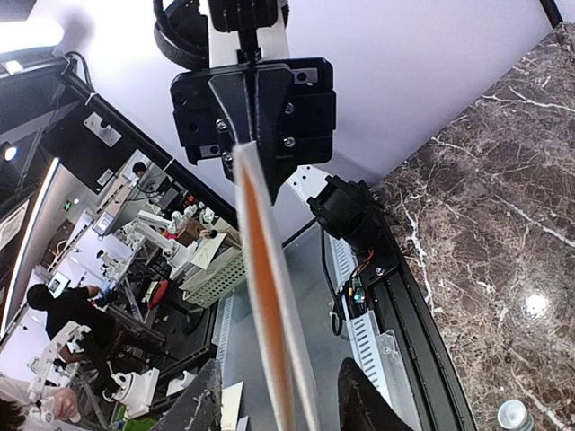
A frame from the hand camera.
### Tell me the distance from the viewpoint to point (47, 181).
Approximately 3.66 metres

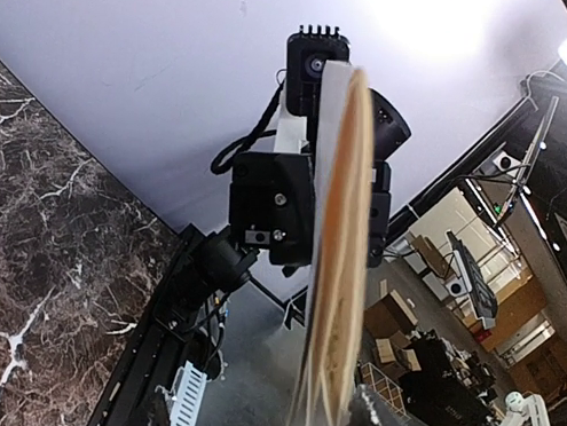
### Tell me the distance from the viewpoint to point (327, 5).
Approximately 0.64 metres

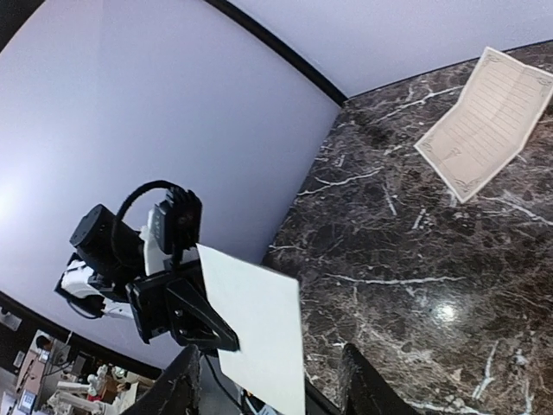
### Tell me the distance from the viewpoint to point (331, 252).
Approximately 0.58 metres

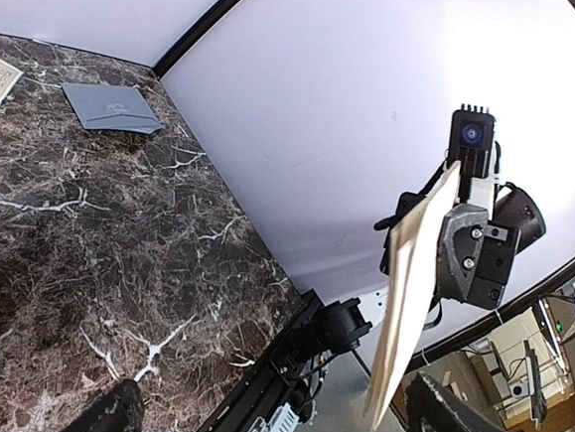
### Tell me the distance from the viewpoint to point (126, 292).
Approximately 0.39 metres

